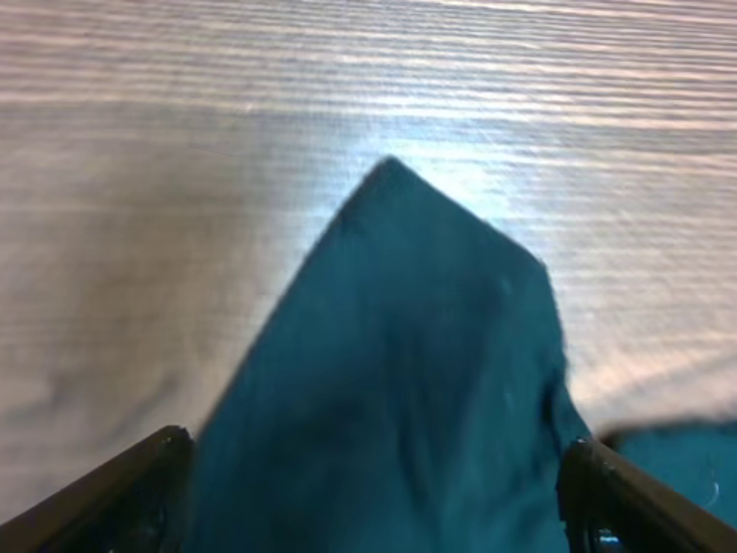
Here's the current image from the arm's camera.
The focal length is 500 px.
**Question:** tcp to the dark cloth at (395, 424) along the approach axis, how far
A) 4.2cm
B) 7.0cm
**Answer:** B

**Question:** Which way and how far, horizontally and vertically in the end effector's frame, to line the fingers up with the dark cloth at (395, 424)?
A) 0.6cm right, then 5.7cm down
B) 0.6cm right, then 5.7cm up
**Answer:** A

